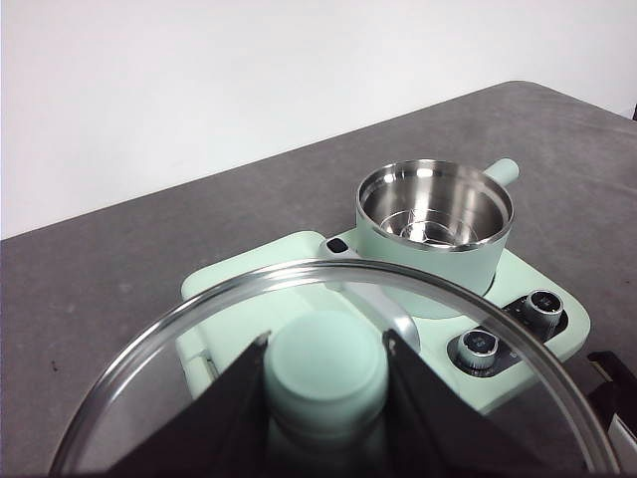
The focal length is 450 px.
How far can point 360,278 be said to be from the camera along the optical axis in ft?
0.64

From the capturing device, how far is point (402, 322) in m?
0.34

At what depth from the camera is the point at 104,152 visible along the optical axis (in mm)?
667

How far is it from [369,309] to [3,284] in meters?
0.51

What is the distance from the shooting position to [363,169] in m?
0.79

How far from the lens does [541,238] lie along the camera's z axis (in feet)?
2.07

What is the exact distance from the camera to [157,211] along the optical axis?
703mm

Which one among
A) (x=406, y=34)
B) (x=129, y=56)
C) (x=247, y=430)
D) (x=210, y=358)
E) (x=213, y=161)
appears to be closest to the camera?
(x=247, y=430)

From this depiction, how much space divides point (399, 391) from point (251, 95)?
0.72 m

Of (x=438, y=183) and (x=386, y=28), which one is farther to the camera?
(x=386, y=28)

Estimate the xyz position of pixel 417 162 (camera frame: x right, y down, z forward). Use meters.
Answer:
(0.105, -0.089, 0.522)

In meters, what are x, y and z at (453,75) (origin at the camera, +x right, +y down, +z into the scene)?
(0.271, -0.351, 0.969)

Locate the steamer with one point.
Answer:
(429, 264)

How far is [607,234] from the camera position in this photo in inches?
24.94

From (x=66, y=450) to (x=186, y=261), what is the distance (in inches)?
19.42

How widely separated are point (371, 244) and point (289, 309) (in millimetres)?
103

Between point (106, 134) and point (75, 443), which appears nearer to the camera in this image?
point (75, 443)

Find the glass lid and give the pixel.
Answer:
(298,266)

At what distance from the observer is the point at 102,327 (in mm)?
528
